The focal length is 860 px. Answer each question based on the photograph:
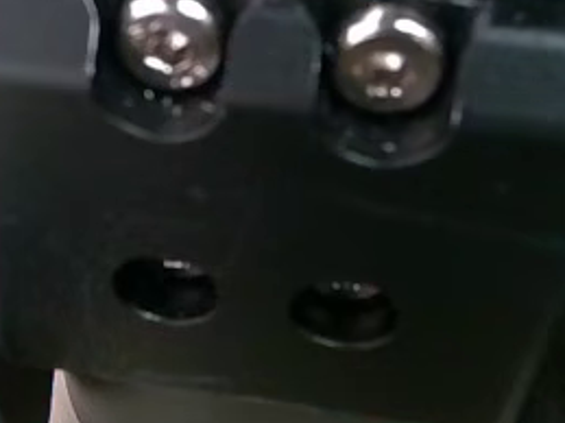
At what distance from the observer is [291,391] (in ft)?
0.209

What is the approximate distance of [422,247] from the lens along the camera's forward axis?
54mm

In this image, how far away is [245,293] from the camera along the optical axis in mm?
57

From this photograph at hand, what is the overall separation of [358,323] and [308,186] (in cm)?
1.3

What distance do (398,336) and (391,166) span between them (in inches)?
0.53

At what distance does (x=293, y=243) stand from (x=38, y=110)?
17 mm

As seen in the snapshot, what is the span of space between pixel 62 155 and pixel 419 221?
0.071 ft

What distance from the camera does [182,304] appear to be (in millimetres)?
60

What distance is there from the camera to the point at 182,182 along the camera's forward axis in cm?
5.1

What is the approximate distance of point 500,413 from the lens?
6.4 cm

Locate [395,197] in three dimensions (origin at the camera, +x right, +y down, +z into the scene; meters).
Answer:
(0.007, -0.001, 0.052)

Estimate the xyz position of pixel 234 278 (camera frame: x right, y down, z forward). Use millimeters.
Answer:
(-3, 4, 56)

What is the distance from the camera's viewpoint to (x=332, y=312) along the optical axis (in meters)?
0.060

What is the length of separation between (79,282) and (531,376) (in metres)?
0.031

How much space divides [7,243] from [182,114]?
0.015 meters

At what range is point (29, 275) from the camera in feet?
0.187

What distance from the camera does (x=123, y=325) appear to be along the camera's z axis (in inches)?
2.34

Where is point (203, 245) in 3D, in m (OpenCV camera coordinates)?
(-0.005, 0.002, 0.054)
